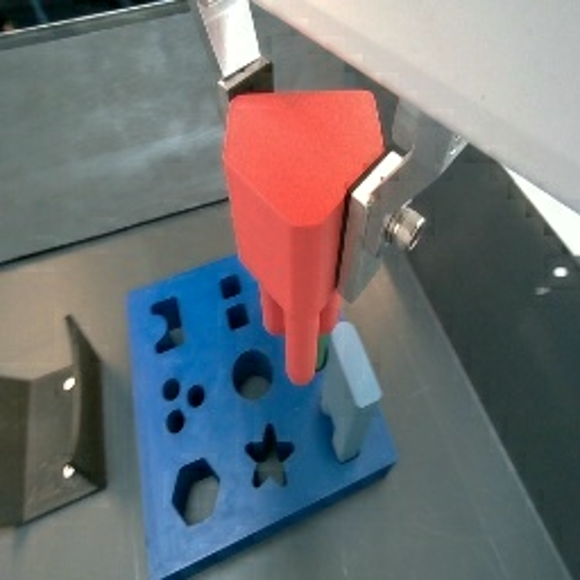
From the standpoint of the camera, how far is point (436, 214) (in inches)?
16.97

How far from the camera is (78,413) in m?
0.338

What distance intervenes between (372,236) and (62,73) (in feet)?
1.769

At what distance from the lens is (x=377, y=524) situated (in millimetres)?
349

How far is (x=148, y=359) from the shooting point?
373 mm

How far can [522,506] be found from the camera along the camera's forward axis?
1.165 ft

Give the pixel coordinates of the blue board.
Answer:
(229,420)

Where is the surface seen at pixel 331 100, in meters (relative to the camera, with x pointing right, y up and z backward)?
(0.017, 0.049, -0.123)

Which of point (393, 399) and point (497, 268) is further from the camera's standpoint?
point (393, 399)

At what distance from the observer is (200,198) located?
0.533 metres

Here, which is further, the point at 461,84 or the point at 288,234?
the point at 288,234

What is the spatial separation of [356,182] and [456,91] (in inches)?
1.63

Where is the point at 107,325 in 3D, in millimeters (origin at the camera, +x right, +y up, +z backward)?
(-224, -34, -448)

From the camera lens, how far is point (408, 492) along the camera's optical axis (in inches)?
14.21

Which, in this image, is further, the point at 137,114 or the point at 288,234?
the point at 137,114

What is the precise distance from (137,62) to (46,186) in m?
0.182

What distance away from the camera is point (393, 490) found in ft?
1.188

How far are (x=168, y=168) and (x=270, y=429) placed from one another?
0.330 metres
